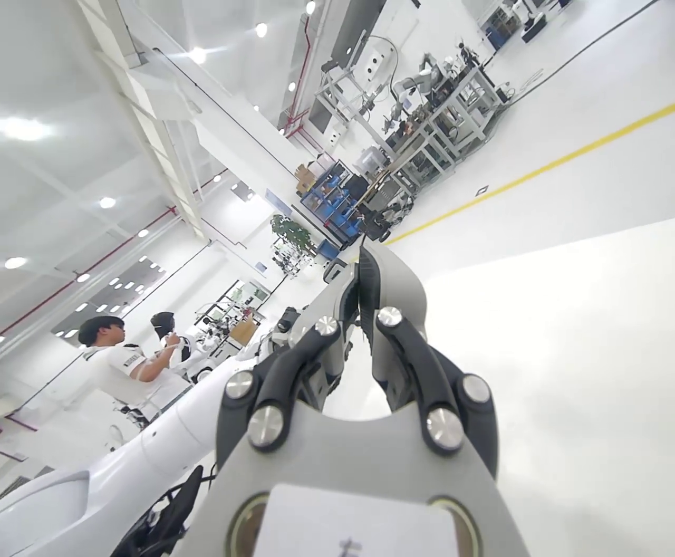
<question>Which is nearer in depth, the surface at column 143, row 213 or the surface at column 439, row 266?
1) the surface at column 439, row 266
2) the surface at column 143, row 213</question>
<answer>1</answer>
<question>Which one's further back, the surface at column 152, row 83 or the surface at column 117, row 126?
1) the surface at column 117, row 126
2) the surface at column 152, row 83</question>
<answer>1</answer>
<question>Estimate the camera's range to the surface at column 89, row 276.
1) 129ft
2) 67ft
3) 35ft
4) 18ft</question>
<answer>4</answer>
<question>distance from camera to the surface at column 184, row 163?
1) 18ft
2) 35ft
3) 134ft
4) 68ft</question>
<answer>1</answer>
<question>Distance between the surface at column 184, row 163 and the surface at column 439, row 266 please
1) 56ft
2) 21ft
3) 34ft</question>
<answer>2</answer>
